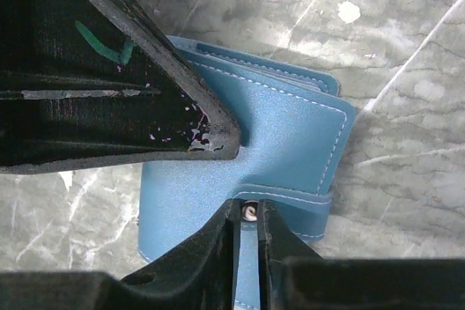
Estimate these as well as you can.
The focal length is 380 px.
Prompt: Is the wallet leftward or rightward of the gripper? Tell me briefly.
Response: From what I can see, right.

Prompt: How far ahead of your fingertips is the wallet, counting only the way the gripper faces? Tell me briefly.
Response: It's 1.7 cm.

